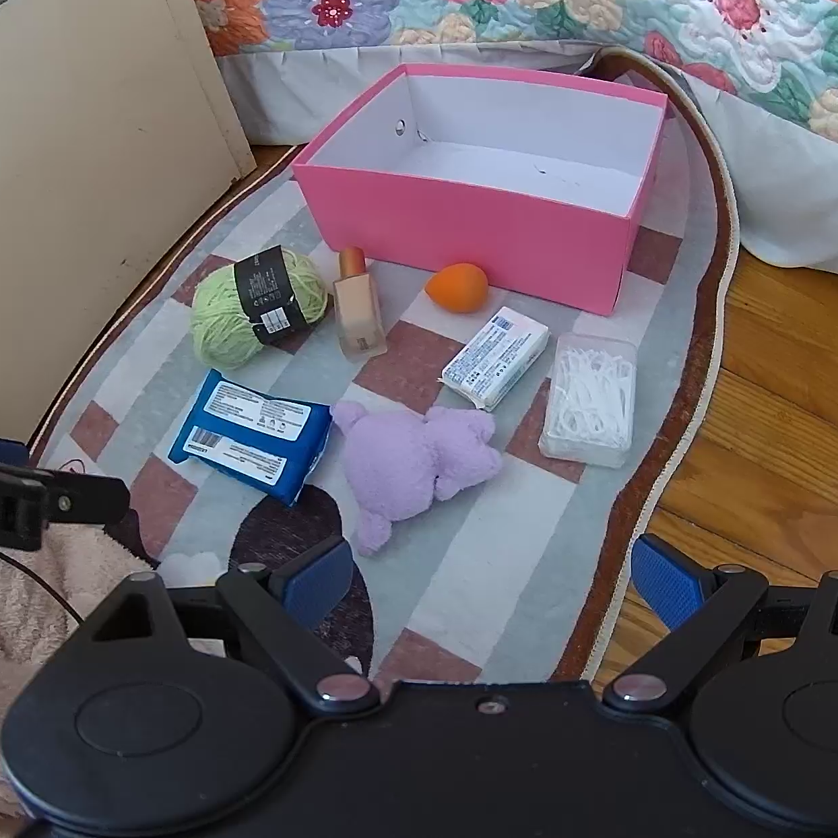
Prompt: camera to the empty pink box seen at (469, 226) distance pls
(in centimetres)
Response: 38

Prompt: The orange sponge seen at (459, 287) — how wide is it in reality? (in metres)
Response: 0.05

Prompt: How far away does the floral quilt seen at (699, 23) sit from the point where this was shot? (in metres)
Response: 0.31

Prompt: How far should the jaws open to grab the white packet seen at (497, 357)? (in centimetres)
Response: 5

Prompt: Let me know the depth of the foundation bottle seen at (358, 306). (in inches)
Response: 15

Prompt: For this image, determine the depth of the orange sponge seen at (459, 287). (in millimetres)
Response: 380

